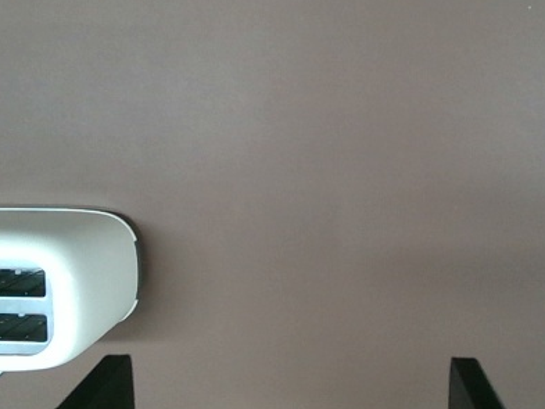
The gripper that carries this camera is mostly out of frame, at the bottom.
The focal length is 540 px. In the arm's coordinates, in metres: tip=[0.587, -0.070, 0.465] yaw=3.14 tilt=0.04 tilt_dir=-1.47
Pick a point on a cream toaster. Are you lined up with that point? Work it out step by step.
Cream toaster: pixel (2, 291)
Spot straight below the gripper: (318, 220)
Offset right in the picture: about -0.297 m
Offset up in the picture: about -0.046 m
Picture right, in the arm's axes = (cos(yaw), sin(yaw)) = (cos(3.14), sin(3.14)) = (-1.000, 0.002)
Picture up, in the arm's axes = (-sin(yaw), cos(yaw)) = (-0.002, -1.000)
Move = offset right * picture right + offset up * picture up = -0.297 * (-1.000, 0.002) + (-0.046) * (-0.002, -1.000) = (0.297, 0.045) m
Goal = tip + move = (0.587, -0.070) + (0.297, 0.045) = (0.884, -0.025) m
Distance to move = sqrt(0.297^2 + 0.045^2) = 0.300 m
Lined up (within 0.02 m)? 0.300 >= 0.02, so no
